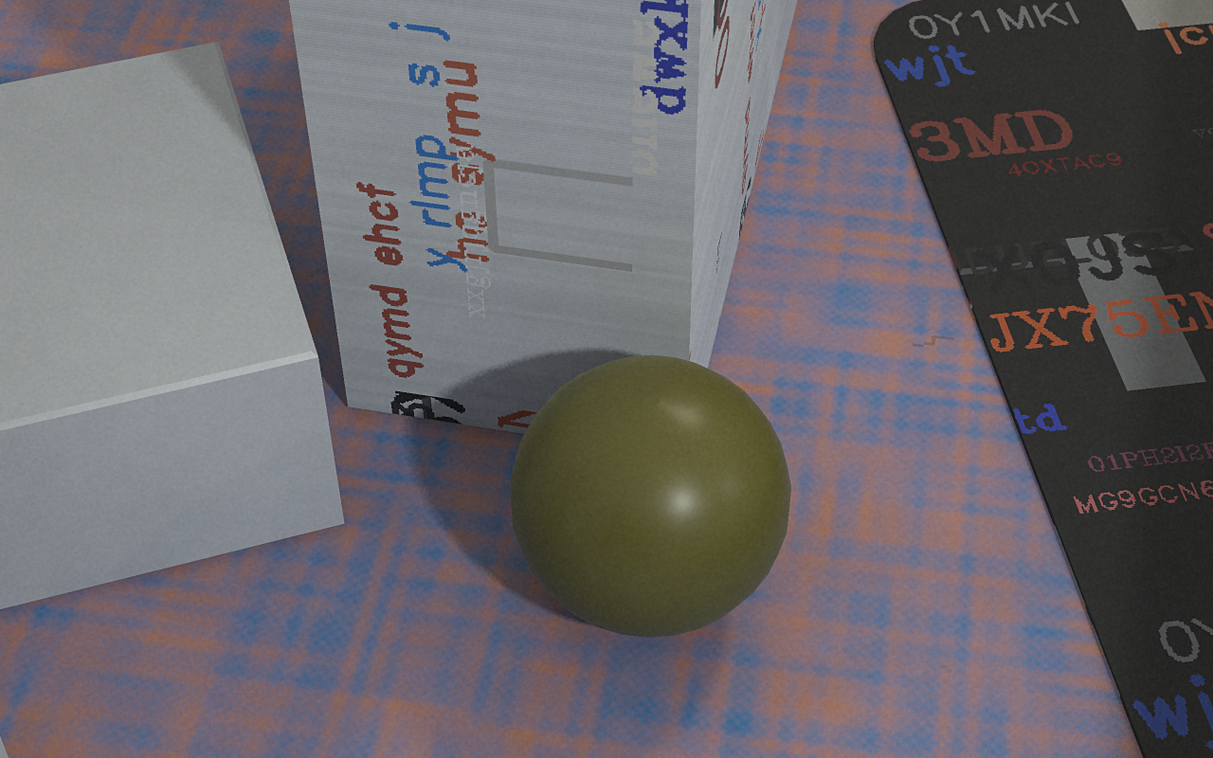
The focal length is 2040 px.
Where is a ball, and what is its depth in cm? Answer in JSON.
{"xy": [650, 496], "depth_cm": 29.0}
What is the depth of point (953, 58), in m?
0.42
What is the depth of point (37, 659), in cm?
31.7
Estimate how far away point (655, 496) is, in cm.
29.0
